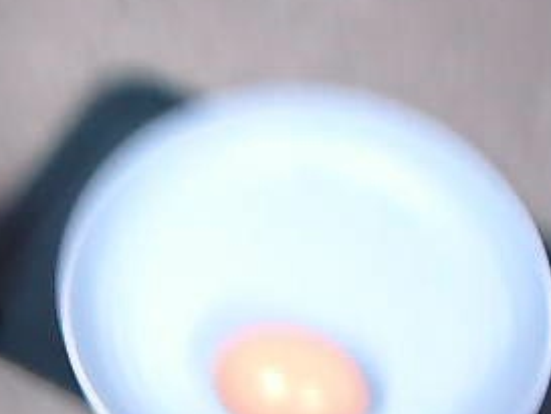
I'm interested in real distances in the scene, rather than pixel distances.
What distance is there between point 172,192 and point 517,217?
14.9cm

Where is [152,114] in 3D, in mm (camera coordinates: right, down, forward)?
(-62, -46, 461)

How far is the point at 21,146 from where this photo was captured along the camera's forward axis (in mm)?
447

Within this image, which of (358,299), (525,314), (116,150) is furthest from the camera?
(116,150)

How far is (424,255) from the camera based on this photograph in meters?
0.407

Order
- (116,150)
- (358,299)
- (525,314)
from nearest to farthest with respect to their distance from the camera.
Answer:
1. (525,314)
2. (358,299)
3. (116,150)

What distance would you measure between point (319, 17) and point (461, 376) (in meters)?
0.228

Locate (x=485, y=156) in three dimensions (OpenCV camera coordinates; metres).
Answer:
(0.103, -0.024, 0.463)

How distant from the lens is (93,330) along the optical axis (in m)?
0.369

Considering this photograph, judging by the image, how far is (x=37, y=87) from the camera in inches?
18.57

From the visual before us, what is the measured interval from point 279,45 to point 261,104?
84 mm

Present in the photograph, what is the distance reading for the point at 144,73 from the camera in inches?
18.97

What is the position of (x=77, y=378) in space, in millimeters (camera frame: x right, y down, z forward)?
(-77, 67, 347)

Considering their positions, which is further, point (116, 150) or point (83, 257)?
point (116, 150)

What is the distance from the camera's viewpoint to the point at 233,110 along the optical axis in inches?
16.69

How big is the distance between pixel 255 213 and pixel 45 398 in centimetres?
12.6

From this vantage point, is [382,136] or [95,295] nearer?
[95,295]

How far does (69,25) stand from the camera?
501 millimetres

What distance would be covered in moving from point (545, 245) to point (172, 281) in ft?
0.559

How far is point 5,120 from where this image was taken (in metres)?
0.457

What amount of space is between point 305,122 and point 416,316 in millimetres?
102

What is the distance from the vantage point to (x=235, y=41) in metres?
0.501

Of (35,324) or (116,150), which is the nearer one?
(35,324)
